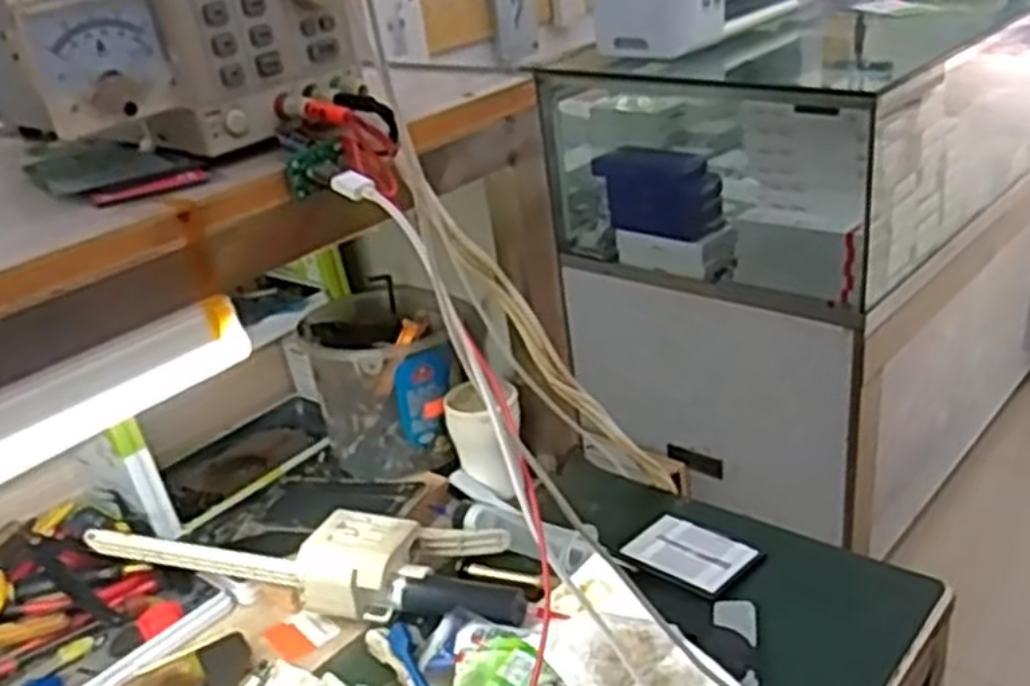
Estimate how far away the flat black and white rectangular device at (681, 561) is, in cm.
65.6
